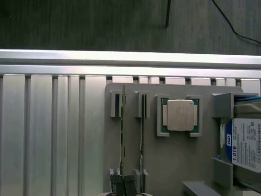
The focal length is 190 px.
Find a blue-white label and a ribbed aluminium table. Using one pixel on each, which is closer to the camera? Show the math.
Blue-white label: pixel (248, 144), depth ≈ 21.7 cm
Ribbed aluminium table: pixel (28, 137), depth ≈ 27.4 cm
Comparison: 21.7 < 27.4
Closer: blue-white label
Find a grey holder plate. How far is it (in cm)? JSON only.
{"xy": [176, 161], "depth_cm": 27.1}
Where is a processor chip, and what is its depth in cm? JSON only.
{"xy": [180, 115], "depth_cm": 26.0}
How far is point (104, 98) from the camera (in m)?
0.28
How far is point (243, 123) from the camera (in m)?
0.22
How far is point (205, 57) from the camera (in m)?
0.29
